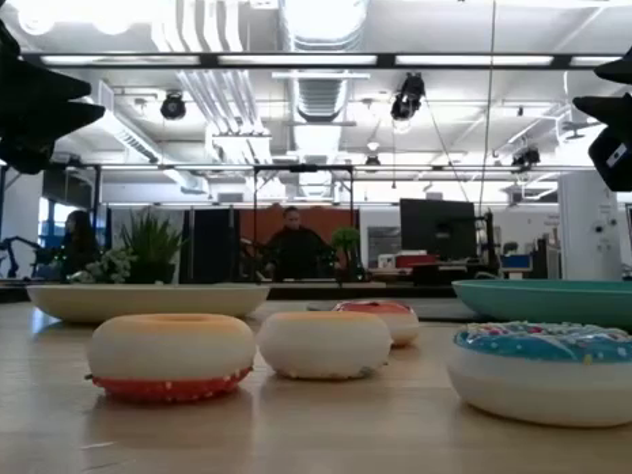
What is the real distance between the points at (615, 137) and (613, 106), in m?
0.077
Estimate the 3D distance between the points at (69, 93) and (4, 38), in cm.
10.9
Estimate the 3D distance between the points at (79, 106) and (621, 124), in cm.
47.7
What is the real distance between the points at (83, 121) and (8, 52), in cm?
10.5
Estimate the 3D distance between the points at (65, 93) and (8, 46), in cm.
10.9
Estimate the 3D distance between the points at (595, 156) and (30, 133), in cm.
54.6
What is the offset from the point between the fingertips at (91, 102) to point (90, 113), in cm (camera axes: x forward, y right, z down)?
1.3, -0.8, 0.7
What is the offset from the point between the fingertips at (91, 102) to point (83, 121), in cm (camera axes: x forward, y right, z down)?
1.2, -1.3, 1.5
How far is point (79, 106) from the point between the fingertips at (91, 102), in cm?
2.4
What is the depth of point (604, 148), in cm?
44.2
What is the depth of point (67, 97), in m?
0.382
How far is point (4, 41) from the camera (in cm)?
42.1
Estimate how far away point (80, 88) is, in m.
0.388
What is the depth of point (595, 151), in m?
0.444
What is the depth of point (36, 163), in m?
0.450
